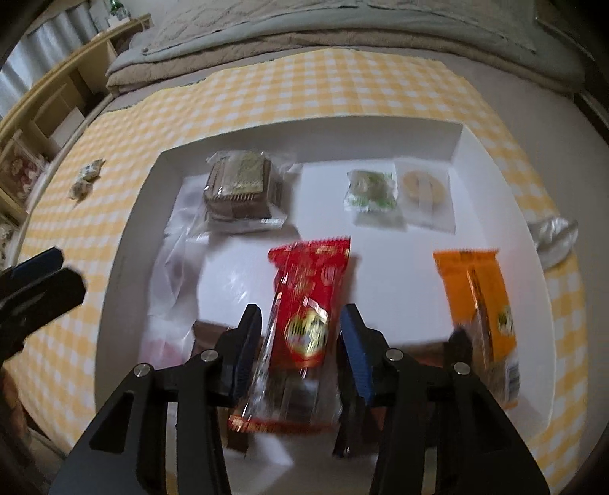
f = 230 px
**What distance separates point x=262, y=197 from point x=404, y=181, in cm? Just the number.**
12.2

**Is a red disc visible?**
No.

**At which pixel can you see a red snack packet, and how far away, in cm? It may not be in the frame, in which case answer 'missing'.**
x=308, y=305, 13.1cm

**what is distance of the orange packet at pixel x=480, y=297 to the camera
Give it in cm. Just the number. It may not be in the frame, in which case answer 'missing'.**
11.6

